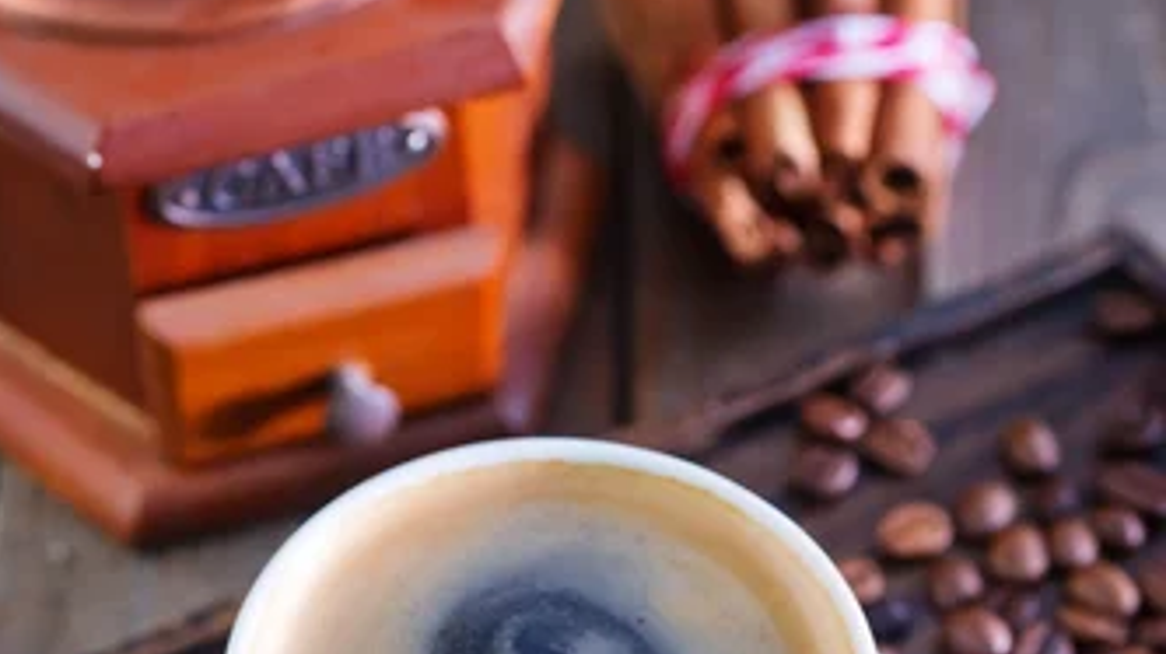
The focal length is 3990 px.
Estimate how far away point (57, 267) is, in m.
0.672
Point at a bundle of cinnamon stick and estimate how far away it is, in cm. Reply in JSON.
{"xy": [789, 127], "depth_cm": 69.7}
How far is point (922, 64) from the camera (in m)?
0.708
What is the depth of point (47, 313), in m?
0.688
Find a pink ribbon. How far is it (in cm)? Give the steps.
Position in the image: (835, 64)
Endpoints: (670, 96), (978, 57)
Span in pixels = sqrt((978 - 670)**2 + (96 - 57)**2) = 310 px
Actual span ~ 5.5 cm
Depth = focal length * actual span / span in pixels = 3990 * 5.5 / 310 = 70.8 cm
